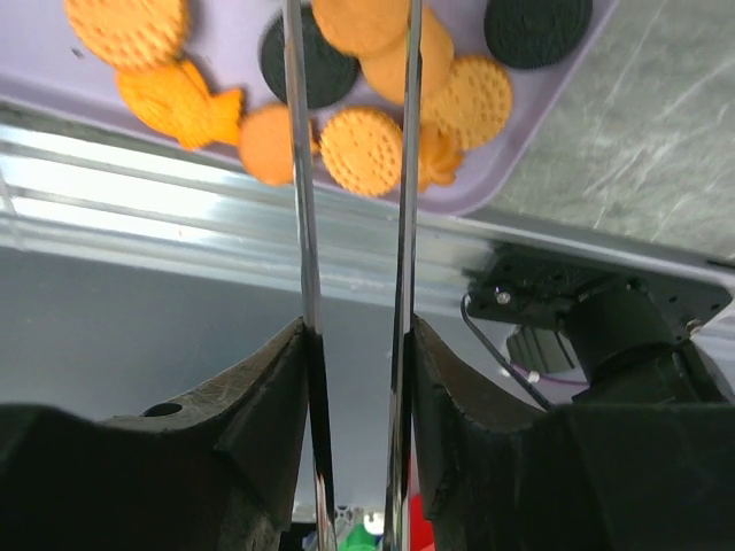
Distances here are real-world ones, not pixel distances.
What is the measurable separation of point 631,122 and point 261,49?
20.0 centimetres

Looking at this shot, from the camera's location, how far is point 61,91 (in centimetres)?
22.0

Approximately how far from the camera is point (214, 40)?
0.21 metres

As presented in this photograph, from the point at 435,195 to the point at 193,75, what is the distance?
0.468 feet

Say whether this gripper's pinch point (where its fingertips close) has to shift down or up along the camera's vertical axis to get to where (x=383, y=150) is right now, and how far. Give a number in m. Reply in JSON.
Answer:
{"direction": "up", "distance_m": 0.079}

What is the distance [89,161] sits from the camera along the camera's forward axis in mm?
250

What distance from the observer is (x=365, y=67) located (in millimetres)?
202

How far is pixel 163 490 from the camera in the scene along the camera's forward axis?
0.05 metres

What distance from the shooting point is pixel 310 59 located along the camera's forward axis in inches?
8.03

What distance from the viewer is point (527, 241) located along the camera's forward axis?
0.31 m

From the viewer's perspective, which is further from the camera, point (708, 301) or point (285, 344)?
point (708, 301)

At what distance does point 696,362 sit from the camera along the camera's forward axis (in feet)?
0.82

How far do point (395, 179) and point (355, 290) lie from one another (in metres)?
0.12

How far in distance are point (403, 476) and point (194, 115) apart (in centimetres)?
18.7

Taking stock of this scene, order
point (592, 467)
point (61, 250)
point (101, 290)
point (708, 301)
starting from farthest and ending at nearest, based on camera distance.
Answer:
point (708, 301) → point (101, 290) → point (61, 250) → point (592, 467)

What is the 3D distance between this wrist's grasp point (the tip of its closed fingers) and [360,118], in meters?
0.12

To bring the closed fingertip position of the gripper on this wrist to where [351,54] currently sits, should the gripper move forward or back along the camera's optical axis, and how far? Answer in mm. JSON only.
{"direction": "forward", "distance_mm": 52}

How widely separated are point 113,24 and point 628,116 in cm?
25.6

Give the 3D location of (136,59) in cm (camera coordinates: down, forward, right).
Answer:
(-9.1, 19.0, -10.2)

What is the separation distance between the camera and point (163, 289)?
1.046 ft

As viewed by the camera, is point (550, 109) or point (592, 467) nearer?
point (592, 467)

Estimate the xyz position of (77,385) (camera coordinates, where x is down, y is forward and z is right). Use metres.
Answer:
(0.099, 0.393, -0.263)

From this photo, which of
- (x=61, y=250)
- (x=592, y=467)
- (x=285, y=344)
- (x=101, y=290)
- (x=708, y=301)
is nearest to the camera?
(x=592, y=467)

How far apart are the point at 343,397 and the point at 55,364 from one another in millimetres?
245

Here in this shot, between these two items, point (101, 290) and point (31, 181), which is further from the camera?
point (101, 290)

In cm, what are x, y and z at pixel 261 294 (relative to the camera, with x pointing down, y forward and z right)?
(1.6, 32.6, -8.3)

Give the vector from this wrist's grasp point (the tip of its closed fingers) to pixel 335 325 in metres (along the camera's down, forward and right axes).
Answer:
(0.023, 0.204, -0.026)
